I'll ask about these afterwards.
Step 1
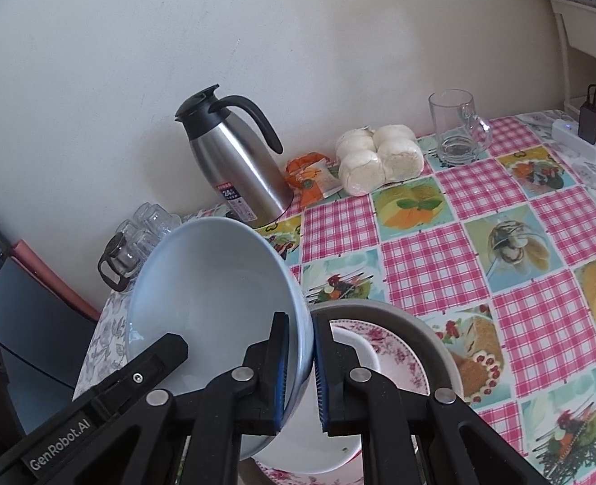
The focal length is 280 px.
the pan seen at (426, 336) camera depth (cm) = 21.9
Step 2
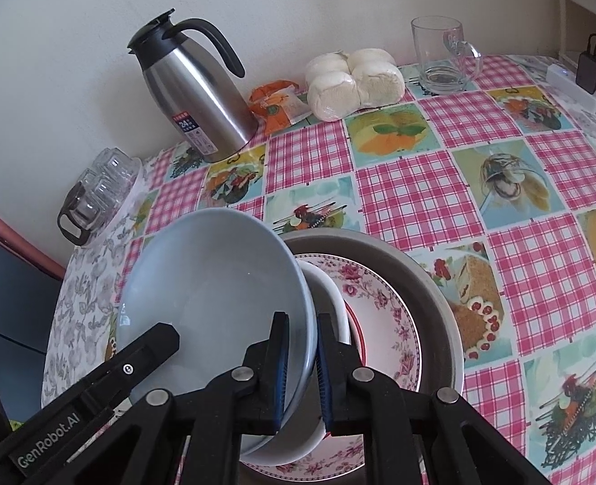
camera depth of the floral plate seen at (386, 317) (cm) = 19.5
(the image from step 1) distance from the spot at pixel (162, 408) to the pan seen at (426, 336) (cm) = 22.3
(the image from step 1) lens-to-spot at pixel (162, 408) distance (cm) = 5.9
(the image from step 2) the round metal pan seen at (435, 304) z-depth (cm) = 16.9
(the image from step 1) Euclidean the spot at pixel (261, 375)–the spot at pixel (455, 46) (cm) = 62.5
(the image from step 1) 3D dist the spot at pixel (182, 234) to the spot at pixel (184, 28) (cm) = 52.5
